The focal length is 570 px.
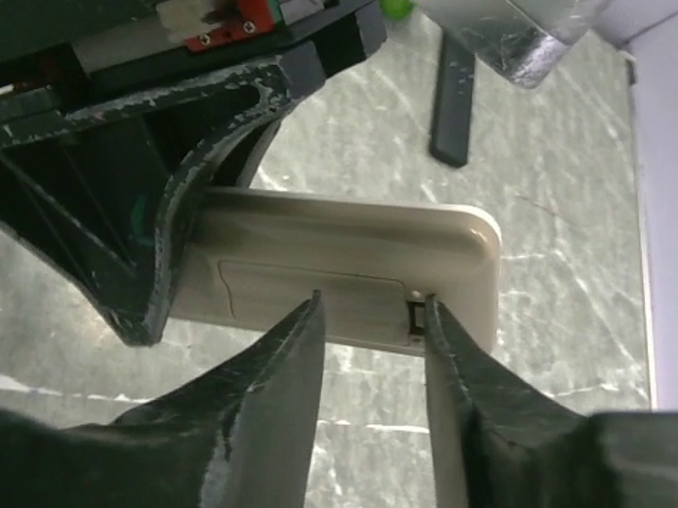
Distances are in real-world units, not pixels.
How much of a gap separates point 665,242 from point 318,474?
0.525 m

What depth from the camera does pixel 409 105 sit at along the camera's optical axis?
47.4 centimetres

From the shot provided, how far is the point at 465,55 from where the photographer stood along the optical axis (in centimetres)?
50.9

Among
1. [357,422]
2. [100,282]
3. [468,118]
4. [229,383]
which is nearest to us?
[229,383]

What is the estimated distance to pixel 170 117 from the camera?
123 mm

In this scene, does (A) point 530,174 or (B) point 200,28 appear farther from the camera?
(A) point 530,174

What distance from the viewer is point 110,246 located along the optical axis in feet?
0.523

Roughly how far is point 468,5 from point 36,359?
0.932 ft

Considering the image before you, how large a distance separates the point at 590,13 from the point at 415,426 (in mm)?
369

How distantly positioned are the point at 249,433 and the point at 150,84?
2.91 inches

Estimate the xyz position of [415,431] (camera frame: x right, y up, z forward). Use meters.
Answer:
(0.056, -0.128, 0.408)

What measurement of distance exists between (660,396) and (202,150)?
0.646 meters

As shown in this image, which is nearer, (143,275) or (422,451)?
(143,275)

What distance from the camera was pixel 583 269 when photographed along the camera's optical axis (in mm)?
568

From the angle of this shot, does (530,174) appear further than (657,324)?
No

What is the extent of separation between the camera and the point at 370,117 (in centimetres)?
44.7

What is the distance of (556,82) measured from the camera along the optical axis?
0.612m

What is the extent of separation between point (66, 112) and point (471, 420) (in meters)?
0.102

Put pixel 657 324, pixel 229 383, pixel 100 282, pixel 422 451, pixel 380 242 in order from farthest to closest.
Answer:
1. pixel 657 324
2. pixel 422 451
3. pixel 100 282
4. pixel 380 242
5. pixel 229 383

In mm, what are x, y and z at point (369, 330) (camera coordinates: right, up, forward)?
(9, -21, 157)

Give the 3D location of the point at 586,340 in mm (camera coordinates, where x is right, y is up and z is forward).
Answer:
(248, -87, 546)

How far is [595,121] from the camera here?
2.109 ft

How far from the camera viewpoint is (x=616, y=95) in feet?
2.258
